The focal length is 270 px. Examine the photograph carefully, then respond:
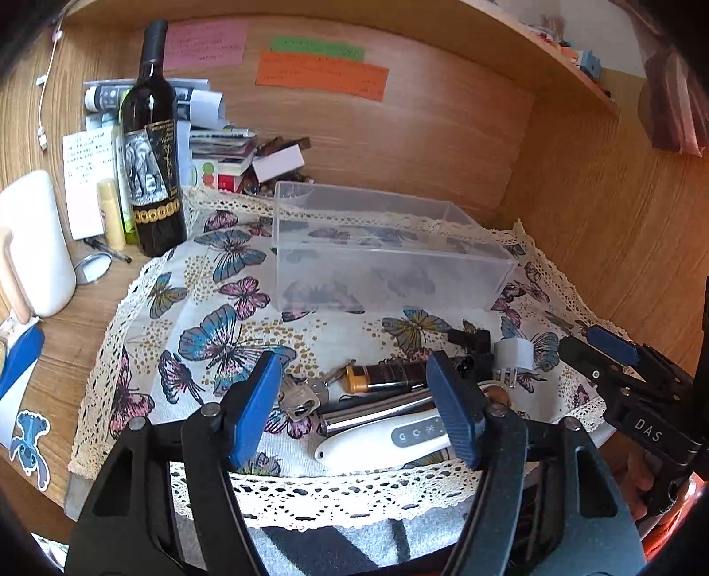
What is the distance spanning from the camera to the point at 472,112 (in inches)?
15.67

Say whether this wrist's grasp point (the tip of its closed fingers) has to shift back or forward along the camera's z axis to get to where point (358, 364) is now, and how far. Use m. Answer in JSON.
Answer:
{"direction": "forward", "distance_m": 0.085}

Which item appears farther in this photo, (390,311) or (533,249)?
(533,249)

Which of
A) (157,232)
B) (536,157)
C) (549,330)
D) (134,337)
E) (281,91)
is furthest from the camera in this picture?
(536,157)

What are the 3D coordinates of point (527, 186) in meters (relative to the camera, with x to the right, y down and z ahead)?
(0.348, -0.201, 0.443)

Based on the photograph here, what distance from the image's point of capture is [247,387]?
0.086 metres

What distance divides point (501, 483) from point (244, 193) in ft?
1.347

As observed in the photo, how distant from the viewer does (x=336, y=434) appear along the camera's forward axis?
156 millimetres

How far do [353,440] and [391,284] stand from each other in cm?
14.4

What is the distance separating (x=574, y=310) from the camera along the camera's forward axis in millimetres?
337

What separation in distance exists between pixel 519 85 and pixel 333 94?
372 mm

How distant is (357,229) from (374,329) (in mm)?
199

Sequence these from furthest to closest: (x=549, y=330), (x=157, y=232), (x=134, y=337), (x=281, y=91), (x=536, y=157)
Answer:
(x=536, y=157) > (x=281, y=91) > (x=549, y=330) > (x=157, y=232) > (x=134, y=337)

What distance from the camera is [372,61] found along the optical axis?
0.326 metres

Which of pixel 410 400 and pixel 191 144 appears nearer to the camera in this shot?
pixel 410 400

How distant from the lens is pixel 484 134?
42.8cm

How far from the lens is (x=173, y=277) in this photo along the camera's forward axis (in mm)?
243

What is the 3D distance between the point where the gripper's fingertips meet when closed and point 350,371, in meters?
0.074

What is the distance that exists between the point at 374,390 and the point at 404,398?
0.023 meters

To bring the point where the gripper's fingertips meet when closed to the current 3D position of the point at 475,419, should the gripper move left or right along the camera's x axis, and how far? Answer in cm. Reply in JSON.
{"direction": "right", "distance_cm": 3.6}

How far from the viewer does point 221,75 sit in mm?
295

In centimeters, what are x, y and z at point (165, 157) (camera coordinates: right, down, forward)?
(-20.5, -13.9, 21.8)

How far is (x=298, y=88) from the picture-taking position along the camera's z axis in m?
0.341

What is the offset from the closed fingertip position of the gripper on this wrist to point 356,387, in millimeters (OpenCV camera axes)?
(1, 39, 57)

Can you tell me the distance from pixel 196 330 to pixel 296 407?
109 mm

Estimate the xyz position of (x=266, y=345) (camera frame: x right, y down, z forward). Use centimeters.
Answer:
(-7.2, 4.8, 21.0)
